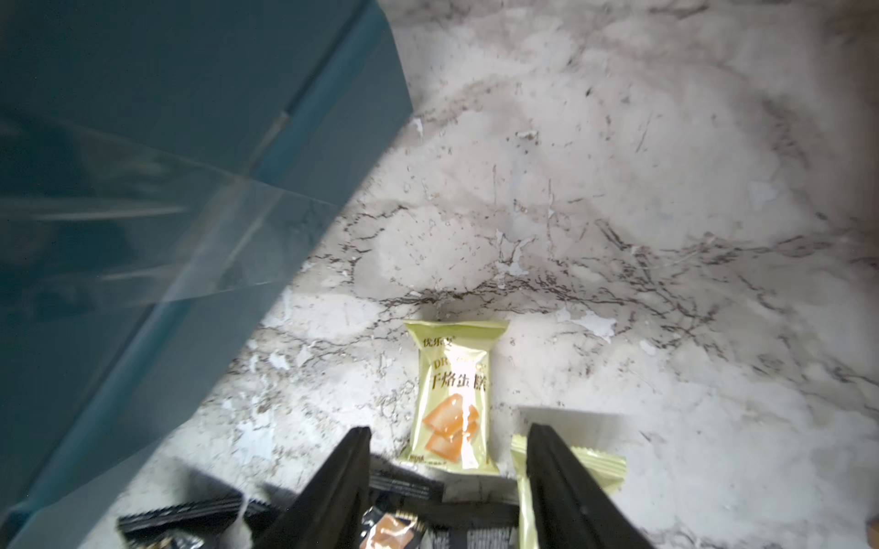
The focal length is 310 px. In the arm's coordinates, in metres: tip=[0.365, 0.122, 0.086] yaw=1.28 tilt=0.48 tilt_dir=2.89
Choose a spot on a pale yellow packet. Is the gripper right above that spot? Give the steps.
Pale yellow packet: at (450, 429)
Where the gripper would land: (446, 382)
Gap right in the picture ≈ 0.002 m
Gap up in the picture ≈ -0.023 m
Picture right, in the arm's axes = (cos(yaw), sin(yaw)) = (cos(1.28), sin(1.28)) = (0.287, 0.958)
Picture up, in the arm's axes = (-sin(yaw), cos(yaw)) = (-0.958, 0.287)
Move = gap right * picture right + gap up * picture up = 0.002 * (0.287, 0.958) + (-0.023) * (-0.958, 0.287) = (0.023, -0.005) m
New position = tip + move = (0.365, 0.122) + (0.023, -0.005) = (0.388, 0.117) m
Length of the move = sqrt(0.023^2 + (-0.005)^2) = 0.024 m
Lined up (within 0.02 m)? 0.024 >= 0.02, so no
